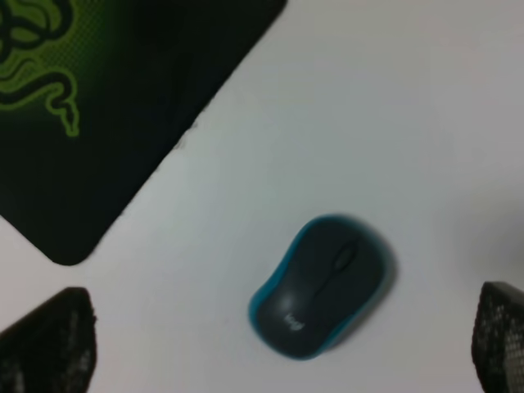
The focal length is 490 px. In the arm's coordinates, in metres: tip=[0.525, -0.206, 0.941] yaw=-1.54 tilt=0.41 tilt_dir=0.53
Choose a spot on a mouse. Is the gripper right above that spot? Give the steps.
Mouse: at (332, 276)
Spot straight below the gripper: (329, 239)
Error right in the image ≈ 0.001 m
Error up in the image ≈ -0.021 m
Image right, in the arm's axes = (cos(yaw), sin(yaw)) = (cos(-1.54), sin(-1.54)) = (0.031, -1.000)
Image up, in the arm's axes = (-sin(yaw), cos(yaw)) = (1.000, 0.031)
Move = error right × image right + error up × image up = 0.001 × (0.031, -1.000) + (-0.021) × (1.000, 0.031) = (-0.021, -0.002) m
Target = tip + move = (0.525, -0.206) + (-0.021, -0.002) = (0.504, -0.208) m
Distance to move = √((-0.021)² + (-0.002)²) = 0.021 m
Lined up (within 0.02 m)? 0.021 ≥ 0.02, so no
